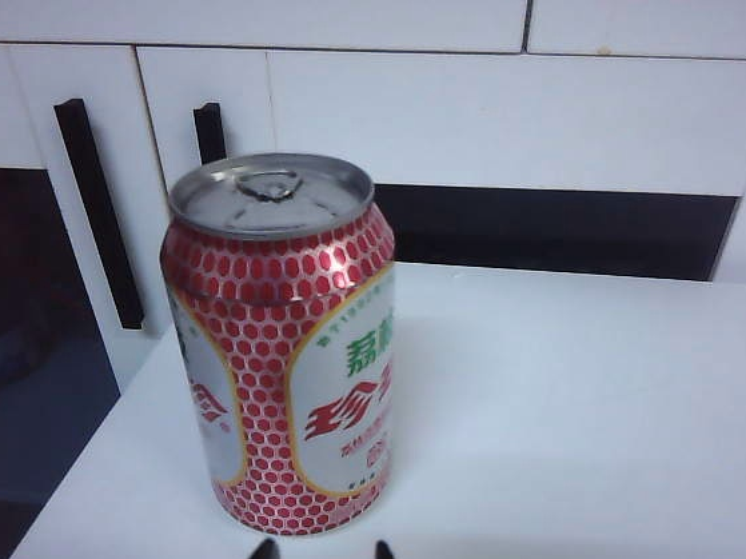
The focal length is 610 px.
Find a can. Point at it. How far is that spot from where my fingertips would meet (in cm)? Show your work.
Where the fingertips would meet: at (321, 554), depth: about 9.6 cm
Can: at (284, 347), depth: about 15.5 cm
Ahead = object depth - fingertip depth = 15.5 - 9.6 = 5.9 cm
Right of the fingertips: about -1.5 cm
Down from the fingertips: about -3.0 cm
Straight-line distance = sqrt(ahead^2 + right^2 + down^2) = sqrt(5.9^2 + (-1.5)^2 + (-3.0)^2) = 6.8 cm
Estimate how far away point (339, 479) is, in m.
0.193
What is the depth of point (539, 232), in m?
0.359
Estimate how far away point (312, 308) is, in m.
0.150
